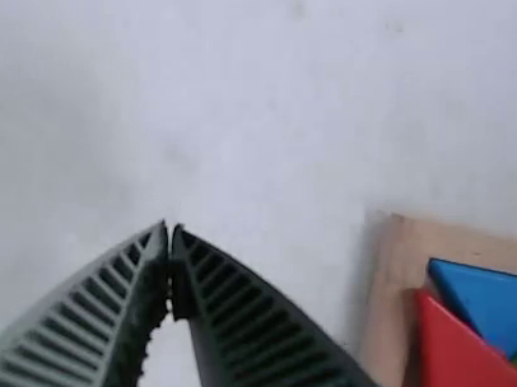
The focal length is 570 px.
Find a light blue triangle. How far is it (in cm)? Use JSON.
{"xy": [511, 309], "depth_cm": 15.2}
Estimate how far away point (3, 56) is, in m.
0.156
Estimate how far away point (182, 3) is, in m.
0.160
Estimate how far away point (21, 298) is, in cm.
15.3
